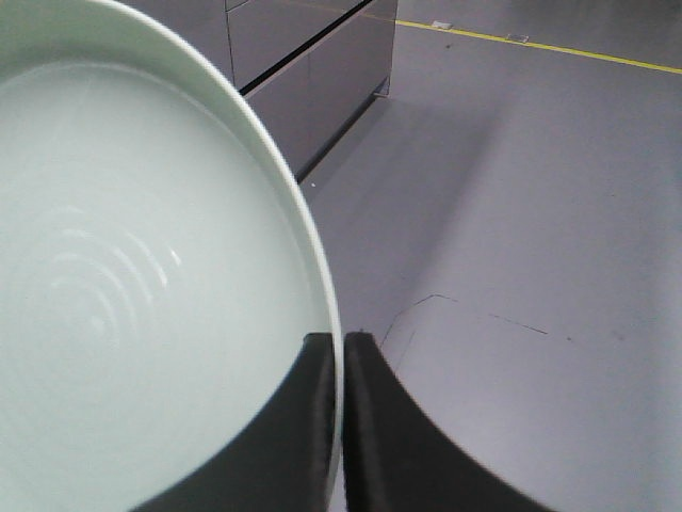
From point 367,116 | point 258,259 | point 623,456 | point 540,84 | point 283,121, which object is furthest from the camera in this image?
point 540,84

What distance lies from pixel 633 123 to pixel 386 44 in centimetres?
112.3

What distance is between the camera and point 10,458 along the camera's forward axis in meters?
0.151

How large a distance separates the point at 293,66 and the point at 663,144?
1.597 m

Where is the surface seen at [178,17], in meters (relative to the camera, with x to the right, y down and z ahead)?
(-0.306, -0.422, 1.008)

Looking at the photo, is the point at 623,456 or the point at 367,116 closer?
the point at 623,456

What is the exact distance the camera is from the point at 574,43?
9.851ft

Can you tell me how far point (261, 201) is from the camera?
0.465 ft

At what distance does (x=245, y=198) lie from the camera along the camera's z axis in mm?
143

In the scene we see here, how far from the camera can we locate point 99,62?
14.9 centimetres

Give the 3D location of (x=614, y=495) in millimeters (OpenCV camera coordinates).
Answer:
(550, 514, 1058)

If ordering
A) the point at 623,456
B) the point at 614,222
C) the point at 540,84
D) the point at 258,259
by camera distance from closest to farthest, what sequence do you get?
the point at 258,259
the point at 623,456
the point at 614,222
the point at 540,84

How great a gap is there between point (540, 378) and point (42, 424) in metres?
1.287

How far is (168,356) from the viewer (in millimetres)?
148

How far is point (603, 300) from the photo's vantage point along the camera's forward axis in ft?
4.844

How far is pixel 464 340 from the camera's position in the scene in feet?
4.435

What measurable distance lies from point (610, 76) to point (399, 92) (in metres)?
1.111

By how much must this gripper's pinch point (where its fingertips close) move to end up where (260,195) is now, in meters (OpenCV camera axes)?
(-0.021, -0.042, 0.022)

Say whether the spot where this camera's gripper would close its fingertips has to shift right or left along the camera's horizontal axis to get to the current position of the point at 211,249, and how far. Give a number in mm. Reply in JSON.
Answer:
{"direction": "left", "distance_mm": 36}

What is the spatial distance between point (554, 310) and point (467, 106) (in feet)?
4.018

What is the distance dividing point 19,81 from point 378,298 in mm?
1332

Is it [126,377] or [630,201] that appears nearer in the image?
[126,377]

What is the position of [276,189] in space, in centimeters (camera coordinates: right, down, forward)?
(-1.6, -1.3, 13.6)

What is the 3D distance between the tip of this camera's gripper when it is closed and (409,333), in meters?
1.275

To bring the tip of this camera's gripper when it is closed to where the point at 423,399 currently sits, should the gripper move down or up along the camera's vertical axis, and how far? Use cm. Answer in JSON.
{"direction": "down", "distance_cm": 34.1}

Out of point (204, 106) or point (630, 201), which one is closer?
point (204, 106)

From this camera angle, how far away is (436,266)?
1.563 meters
